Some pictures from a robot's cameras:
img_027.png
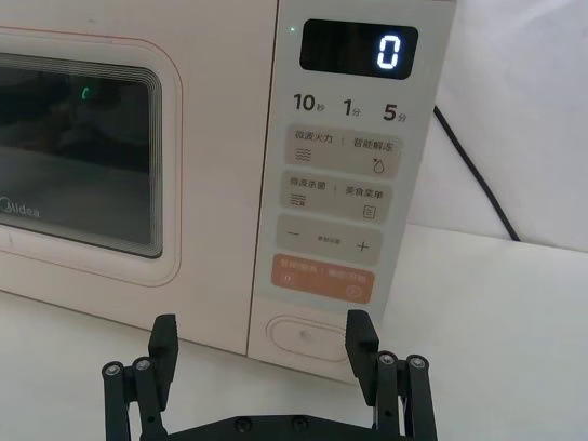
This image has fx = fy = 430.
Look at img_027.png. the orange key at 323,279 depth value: 25.5 cm
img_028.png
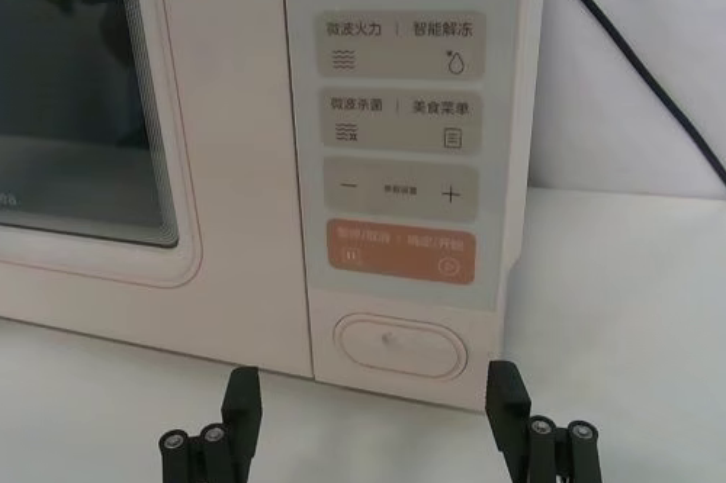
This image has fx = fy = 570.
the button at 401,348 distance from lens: 24.7 cm
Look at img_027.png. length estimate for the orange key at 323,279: 5.9 cm
